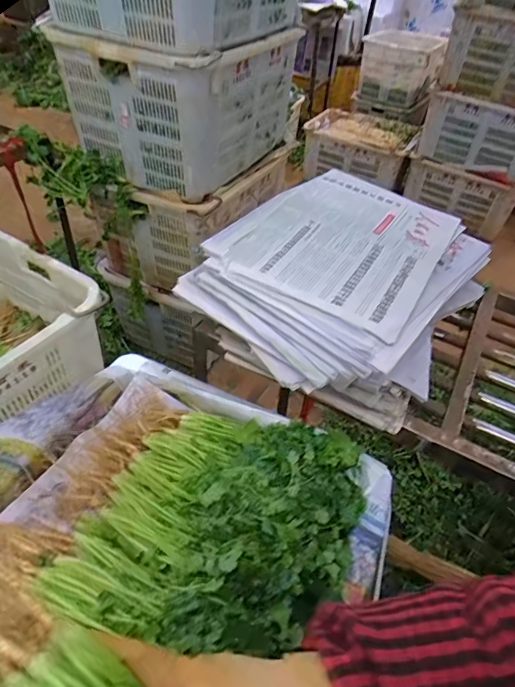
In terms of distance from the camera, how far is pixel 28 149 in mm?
1286

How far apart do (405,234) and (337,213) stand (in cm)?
12.5

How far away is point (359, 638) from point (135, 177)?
128.7 cm

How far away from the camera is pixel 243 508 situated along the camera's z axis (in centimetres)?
49.4

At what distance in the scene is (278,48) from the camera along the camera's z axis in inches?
51.97

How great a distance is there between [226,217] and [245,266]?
2.530ft

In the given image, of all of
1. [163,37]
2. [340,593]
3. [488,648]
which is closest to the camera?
[488,648]

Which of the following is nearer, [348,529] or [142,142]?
[348,529]

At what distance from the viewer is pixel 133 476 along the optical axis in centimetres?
52.8

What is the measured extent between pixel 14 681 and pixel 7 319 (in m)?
1.087

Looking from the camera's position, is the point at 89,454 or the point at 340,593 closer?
the point at 340,593

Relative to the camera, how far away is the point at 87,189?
51.00 inches

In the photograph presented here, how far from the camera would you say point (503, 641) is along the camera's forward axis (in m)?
0.257

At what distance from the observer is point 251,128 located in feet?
4.536

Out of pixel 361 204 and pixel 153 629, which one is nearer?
pixel 153 629

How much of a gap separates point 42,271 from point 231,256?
0.594 meters

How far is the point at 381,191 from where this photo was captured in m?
0.839

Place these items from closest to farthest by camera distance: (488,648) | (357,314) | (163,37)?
(488,648) < (357,314) < (163,37)

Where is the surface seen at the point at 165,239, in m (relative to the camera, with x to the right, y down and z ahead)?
(-0.290, -0.329, 1.384)

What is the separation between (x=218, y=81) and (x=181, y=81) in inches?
4.54

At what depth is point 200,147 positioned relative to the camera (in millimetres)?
1155

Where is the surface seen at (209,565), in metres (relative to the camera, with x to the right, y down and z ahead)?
(-0.047, 0.219, 0.439)

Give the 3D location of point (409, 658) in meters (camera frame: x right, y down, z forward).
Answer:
(0.087, 0.179, 0.249)
